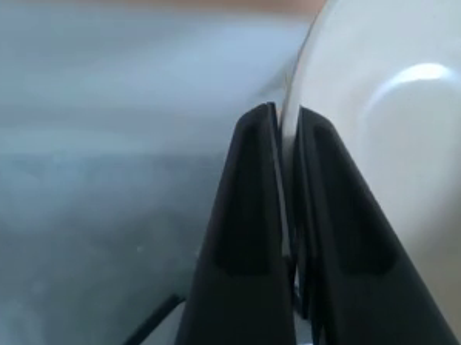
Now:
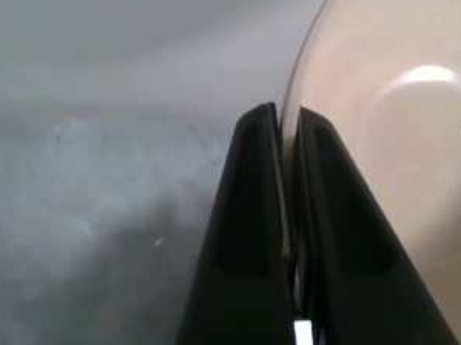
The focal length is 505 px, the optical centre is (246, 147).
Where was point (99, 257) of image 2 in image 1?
[96, 260]
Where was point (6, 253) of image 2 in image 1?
[22, 258]
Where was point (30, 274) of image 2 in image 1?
[41, 275]
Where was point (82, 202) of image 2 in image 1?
[82, 216]
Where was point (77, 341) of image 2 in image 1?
[79, 328]
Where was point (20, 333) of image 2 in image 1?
[34, 322]
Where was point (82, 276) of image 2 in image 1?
[83, 275]
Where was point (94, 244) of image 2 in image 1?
[92, 249]
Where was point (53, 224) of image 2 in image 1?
[59, 234]
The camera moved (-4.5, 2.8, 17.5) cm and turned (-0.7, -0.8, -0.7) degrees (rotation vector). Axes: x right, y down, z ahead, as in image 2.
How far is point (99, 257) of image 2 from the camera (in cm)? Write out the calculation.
In image 1: (96, 260)
Lens distortion: small
Without the rotation = (96, 260) rotated by (0.7, 0.8, 0.7) degrees = (103, 251)
Disparity in y = 251 - 257 = -6 px, too small to triangulate
Estimated depth ≈ 69.6 cm
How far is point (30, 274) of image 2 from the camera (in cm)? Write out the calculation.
In image 1: (41, 275)
Lens distortion: small
Without the rotation = (41, 275) rotated by (0.7, 0.8, 0.7) degrees = (48, 265)
Disparity in x = 48 - 30 = 18 px
Pixels from centre = 48 - 246 = -198 px
Depth = (focal length × move right - pixels from centre × move ahead) / disparity = (505 × (-4.5) - (-198) × 17.5) / 18 = (-2272.5 - (-3465)) / 18 = 1192.5 / 18 = 66.2 cm
